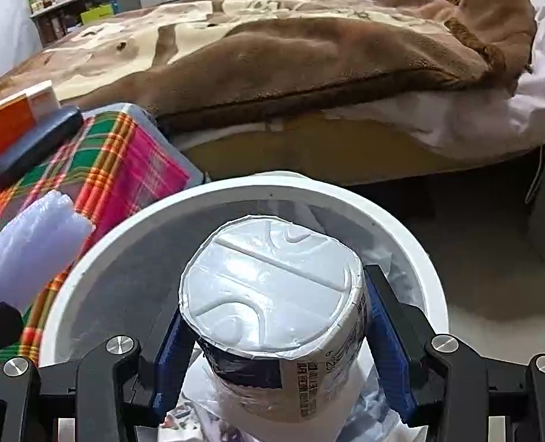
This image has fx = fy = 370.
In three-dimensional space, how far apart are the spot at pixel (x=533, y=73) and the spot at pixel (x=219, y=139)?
Roughly 58.2 centimeters
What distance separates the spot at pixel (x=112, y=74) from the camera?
Roughly 81.5 centimeters
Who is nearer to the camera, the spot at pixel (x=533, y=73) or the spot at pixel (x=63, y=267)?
The spot at pixel (x=63, y=267)
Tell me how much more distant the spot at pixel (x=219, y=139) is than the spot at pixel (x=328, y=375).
Roughly 53.8 centimeters
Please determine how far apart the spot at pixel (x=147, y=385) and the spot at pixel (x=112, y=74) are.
Roughly 92.6 centimeters
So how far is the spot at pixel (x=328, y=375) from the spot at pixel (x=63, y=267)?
Roughly 11.5 centimeters
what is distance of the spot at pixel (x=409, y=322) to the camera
Roughly 8.8 centimeters
